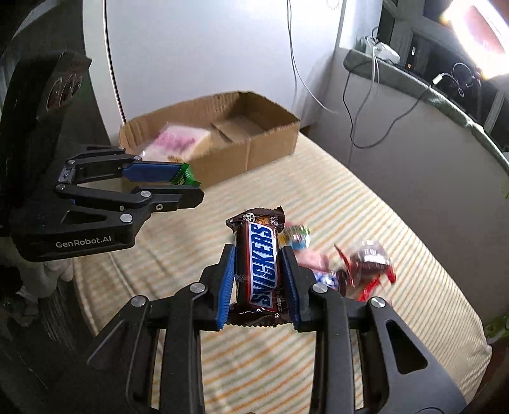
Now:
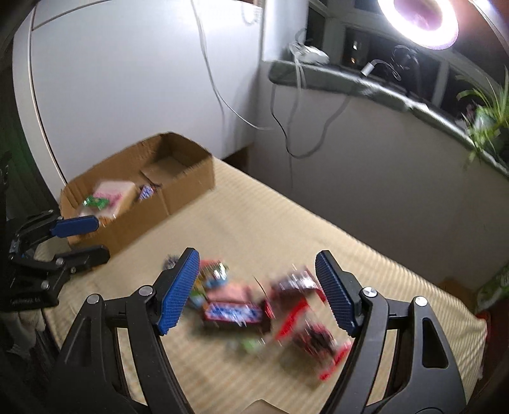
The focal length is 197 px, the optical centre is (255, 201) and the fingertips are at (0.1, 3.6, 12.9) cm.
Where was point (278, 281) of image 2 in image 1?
[356, 252]
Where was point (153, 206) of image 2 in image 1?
[232, 157]
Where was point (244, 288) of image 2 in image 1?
[322, 256]
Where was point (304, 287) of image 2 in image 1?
[380, 262]
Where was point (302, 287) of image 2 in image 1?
[378, 262]
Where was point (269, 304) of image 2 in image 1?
[348, 273]
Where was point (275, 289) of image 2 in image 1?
[353, 259]
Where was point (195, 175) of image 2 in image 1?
[278, 137]
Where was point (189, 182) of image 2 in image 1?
[271, 141]
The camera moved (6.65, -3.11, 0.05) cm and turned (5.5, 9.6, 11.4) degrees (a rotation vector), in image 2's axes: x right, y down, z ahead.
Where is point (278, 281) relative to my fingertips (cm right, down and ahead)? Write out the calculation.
Same point in image 1: (356, 252)
Lens distortion: too large to triangulate
Depth by eye: about 19.5 cm
Right of the camera: about 2.4 cm
Down from the camera: about 8.4 cm
From the fingertips = (right, down, depth) - fingertips = (2.4, 8.4, 19.5) - (0.1, 3.6, 12.9) = (2.3, 4.8, 6.6) cm
Between the fingers? no
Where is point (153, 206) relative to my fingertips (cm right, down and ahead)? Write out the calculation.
Same point in image 1: (232, 157)
Lens distortion: too large to triangulate
Depth by eye: about 23.9 cm
Right of the camera: about -13.9 cm
Down from the camera: about 0.6 cm
From the fingertips = (right, down, depth) - fingertips = (-13.9, 0.6, 23.9) - (0.1, 3.6, 12.9) = (-14.0, -3.0, 11.0) cm
Between the fingers? no
